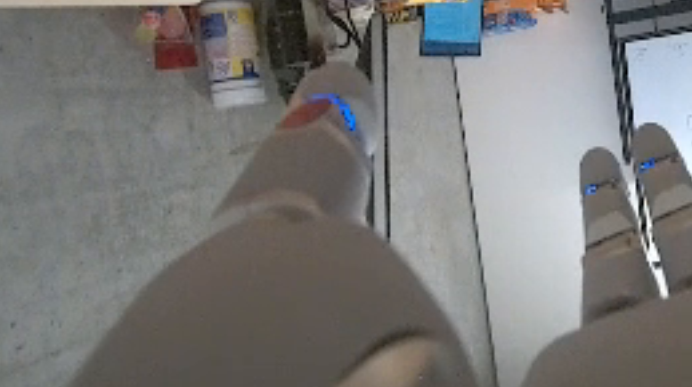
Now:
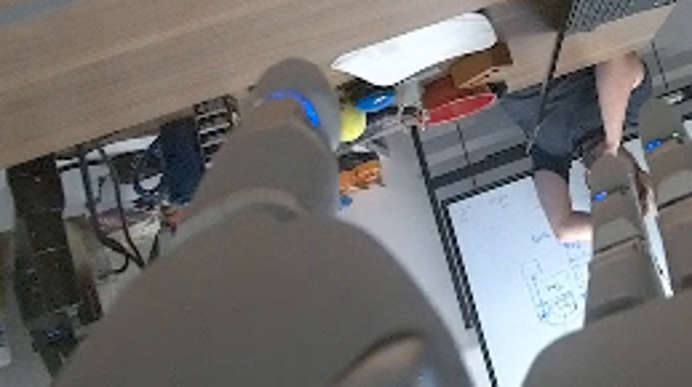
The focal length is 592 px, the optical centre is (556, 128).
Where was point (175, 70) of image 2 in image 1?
out of view
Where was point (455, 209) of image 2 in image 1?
[632, 48]
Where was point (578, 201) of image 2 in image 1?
out of view
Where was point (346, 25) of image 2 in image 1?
out of view
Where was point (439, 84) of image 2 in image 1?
out of view
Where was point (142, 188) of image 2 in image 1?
out of view
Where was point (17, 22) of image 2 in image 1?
out of view
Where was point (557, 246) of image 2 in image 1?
out of view
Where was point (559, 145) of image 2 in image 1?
out of view
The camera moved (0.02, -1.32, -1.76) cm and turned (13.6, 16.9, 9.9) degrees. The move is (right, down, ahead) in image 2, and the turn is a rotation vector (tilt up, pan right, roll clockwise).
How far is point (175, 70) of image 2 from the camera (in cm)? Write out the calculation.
In image 1: out of view, so can't triangulate
Depth by eye ~ 54.8 cm
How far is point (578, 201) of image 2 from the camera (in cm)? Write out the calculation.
In image 1: out of view, so can't triangulate
Depth by eye ~ 195.2 cm
